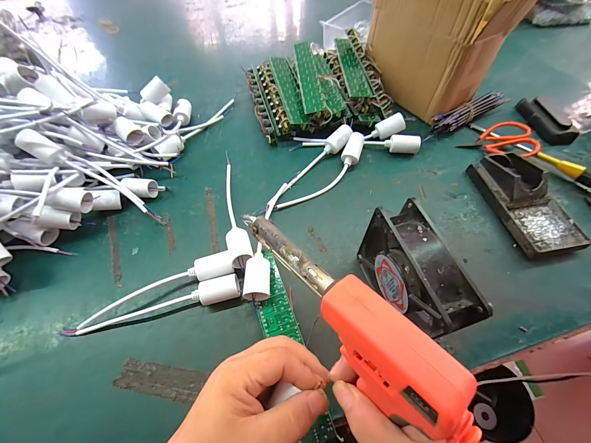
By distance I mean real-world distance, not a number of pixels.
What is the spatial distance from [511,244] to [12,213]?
0.639 meters

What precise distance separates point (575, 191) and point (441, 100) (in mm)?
244

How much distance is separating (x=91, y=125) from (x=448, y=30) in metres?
0.543

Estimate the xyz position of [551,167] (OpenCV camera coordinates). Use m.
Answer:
(0.402, -0.085, 0.429)

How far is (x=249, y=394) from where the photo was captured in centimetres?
18.5

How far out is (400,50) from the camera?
451 mm

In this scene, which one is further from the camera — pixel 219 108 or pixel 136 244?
pixel 219 108

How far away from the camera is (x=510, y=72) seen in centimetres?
59.9

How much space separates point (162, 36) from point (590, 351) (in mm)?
1790

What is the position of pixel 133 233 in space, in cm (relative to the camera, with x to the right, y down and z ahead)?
(-22.8, 1.7, 38.6)

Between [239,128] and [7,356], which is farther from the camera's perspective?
[239,128]

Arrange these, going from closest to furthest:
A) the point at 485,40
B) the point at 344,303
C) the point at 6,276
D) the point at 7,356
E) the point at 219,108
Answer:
the point at 344,303 → the point at 7,356 → the point at 6,276 → the point at 485,40 → the point at 219,108

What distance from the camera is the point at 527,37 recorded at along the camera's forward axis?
0.685 m

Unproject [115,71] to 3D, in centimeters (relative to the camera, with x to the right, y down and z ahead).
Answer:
(-40.2, -33.5, 61.2)

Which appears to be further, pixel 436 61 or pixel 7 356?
pixel 436 61

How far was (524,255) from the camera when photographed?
14.07 inches

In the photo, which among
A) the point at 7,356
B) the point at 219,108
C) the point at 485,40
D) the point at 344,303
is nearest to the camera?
the point at 344,303

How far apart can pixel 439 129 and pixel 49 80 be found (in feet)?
2.026

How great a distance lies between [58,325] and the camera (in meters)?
0.318

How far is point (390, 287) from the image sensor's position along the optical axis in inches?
11.09

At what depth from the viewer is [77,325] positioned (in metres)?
0.318

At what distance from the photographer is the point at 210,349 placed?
0.306 m

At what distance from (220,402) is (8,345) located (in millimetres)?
308
